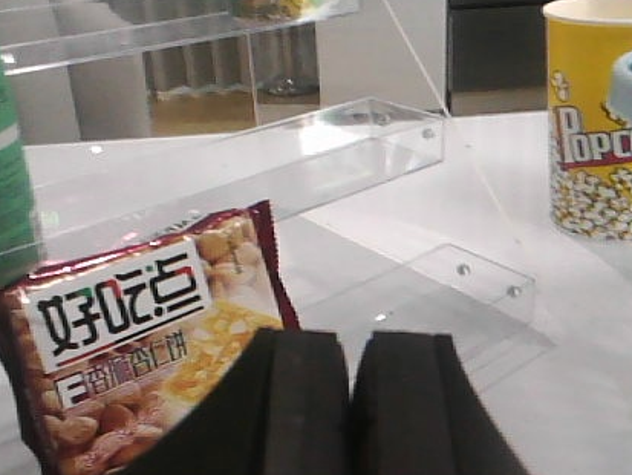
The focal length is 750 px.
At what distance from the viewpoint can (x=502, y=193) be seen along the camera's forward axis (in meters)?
0.706

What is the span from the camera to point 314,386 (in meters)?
0.100

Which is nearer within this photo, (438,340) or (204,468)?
(204,468)

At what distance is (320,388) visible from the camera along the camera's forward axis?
0.327 feet

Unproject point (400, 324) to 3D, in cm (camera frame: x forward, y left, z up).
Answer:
(51.4, -5.8, -5.9)

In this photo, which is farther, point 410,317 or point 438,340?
point 410,317

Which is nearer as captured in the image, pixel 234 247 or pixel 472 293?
pixel 234 247

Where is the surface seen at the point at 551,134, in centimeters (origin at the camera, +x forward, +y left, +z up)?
(60.2, -19.2, 8.4)

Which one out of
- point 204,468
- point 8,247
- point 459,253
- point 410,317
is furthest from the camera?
point 459,253

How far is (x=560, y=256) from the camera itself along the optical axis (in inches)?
22.97

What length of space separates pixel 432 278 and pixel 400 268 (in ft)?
0.094

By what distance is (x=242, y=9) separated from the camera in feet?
1.562

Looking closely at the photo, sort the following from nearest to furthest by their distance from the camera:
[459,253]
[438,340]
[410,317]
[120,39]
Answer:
1. [438,340]
2. [120,39]
3. [410,317]
4. [459,253]

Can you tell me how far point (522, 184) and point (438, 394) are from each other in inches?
25.98

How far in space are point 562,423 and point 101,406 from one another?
241 mm

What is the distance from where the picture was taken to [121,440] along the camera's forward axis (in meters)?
0.338

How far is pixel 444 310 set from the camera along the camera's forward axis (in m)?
0.523

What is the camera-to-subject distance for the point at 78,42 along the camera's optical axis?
1.361 ft

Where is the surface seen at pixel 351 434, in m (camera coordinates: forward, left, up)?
(0.092, -0.004, -0.024)

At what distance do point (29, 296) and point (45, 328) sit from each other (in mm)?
15

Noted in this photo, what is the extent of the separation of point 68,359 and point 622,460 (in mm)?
273

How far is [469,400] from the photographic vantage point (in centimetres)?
9.6
